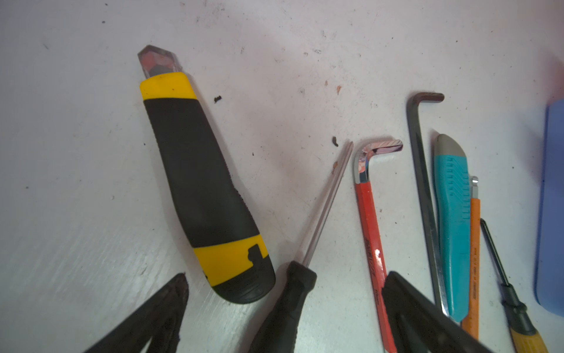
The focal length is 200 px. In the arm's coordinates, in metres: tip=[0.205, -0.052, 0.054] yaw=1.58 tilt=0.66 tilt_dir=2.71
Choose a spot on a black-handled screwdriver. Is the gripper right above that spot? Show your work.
Black-handled screwdriver: pixel (275, 339)
Going straight down, the gripper lands at: (266, 267)
Error right in the image ≈ 0.006 m
Error up in the image ≈ -0.038 m
Image right, in the arm's axes = (cos(yaw), sin(yaw)) = (cos(1.58), sin(1.58)) = (-0.009, 1.000)
Image up, in the arm's axes = (-sin(yaw), cos(yaw)) = (-1.000, -0.009)
Move = error right × image right + error up × image up = 0.006 × (-0.009, 1.000) + (-0.038) × (-1.000, -0.009) = (0.038, 0.006) m
Target = tip + move = (0.205, -0.052) + (0.038, 0.006) = (0.243, -0.046) m
Distance to move = √(0.038² + 0.006²) = 0.038 m
Lined up (within 0.02 m)? 0.038 ≥ 0.02, so no
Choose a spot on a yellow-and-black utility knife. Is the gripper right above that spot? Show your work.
Yellow-and-black utility knife: pixel (220, 228)
Going straight down, the gripper lands at: (266, 267)
Error right in the image ≈ -0.028 m
Error up in the image ≈ 0.023 m
Image right, in the arm's axes = (cos(yaw), sin(yaw)) = (cos(1.58), sin(1.58)) = (-0.009, 1.000)
Image up, in the arm's axes = (-sin(yaw), cos(yaw)) = (-1.000, -0.009)
Move = error right × image right + error up × image up = -0.028 × (-0.009, 1.000) + 0.023 × (-1.000, -0.009) = (-0.023, -0.028) m
Target = tip + move = (0.205, -0.052) + (-0.023, -0.028) = (0.182, -0.080) m
Distance to move = √((-0.023)² + (-0.028)²) = 0.036 m
Lined up (within 0.02 m)? 0.036 ≥ 0.02, so no
